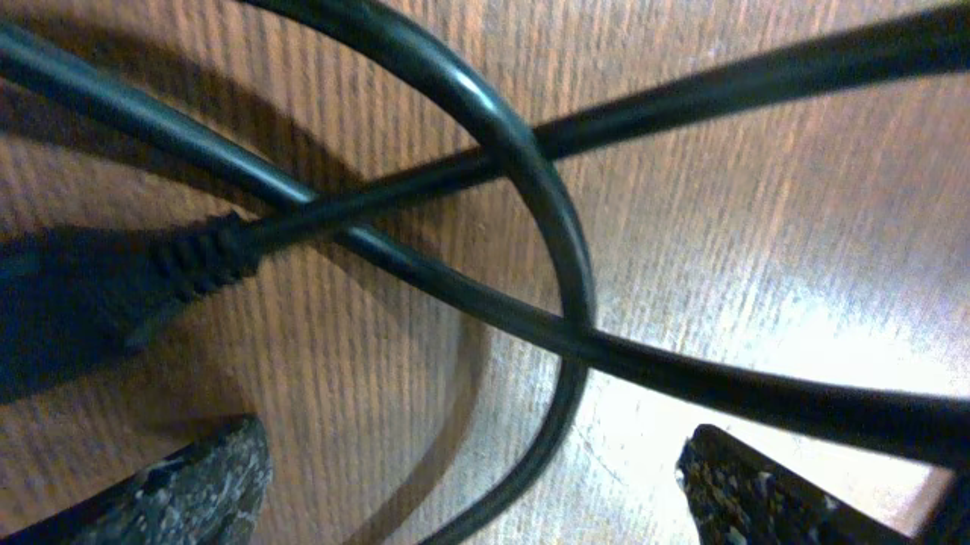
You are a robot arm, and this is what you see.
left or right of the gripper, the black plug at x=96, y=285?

left

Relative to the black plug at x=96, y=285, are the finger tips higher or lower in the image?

lower

